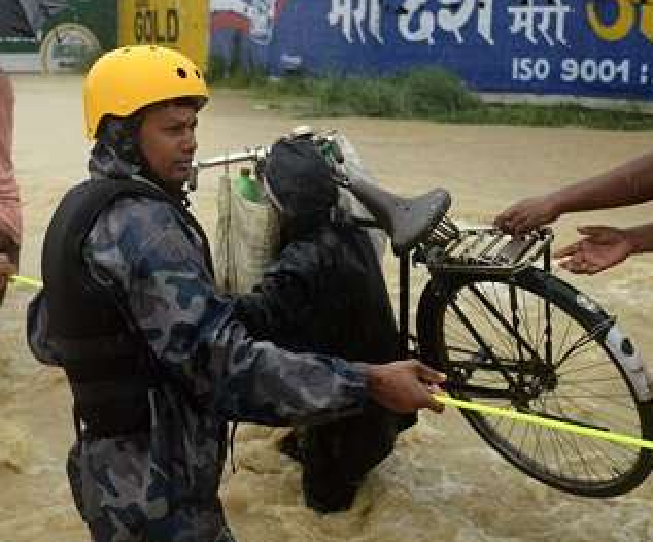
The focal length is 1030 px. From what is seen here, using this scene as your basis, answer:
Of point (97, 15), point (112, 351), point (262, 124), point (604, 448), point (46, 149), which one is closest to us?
point (112, 351)

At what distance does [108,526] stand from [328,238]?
4.20ft

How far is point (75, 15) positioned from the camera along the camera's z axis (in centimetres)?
2920

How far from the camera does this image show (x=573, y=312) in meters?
3.33

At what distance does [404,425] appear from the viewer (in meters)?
3.69

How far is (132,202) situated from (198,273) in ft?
0.68

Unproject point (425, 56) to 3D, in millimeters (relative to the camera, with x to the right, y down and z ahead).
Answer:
(1660, -3598, 17227)

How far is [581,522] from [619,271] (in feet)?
10.7

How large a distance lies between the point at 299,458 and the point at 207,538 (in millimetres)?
1558

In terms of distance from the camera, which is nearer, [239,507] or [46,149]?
[239,507]

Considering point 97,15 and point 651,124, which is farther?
point 97,15

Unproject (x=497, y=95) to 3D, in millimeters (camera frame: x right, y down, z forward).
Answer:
(2690, -2757, 16151)

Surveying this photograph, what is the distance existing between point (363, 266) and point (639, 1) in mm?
11902

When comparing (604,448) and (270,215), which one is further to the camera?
(604,448)

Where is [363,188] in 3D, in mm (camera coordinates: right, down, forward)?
(124, -277, 3446)

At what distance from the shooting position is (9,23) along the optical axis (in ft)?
14.6

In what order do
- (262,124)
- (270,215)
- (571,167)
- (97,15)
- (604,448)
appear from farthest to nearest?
(97,15), (262,124), (571,167), (604,448), (270,215)

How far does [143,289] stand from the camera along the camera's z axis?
6.99 ft

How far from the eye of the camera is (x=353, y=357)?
3387 mm

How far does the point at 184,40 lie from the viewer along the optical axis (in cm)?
2568

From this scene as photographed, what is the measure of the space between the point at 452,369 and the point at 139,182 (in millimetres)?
1818

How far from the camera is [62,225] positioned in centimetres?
220

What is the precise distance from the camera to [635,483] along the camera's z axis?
340 cm
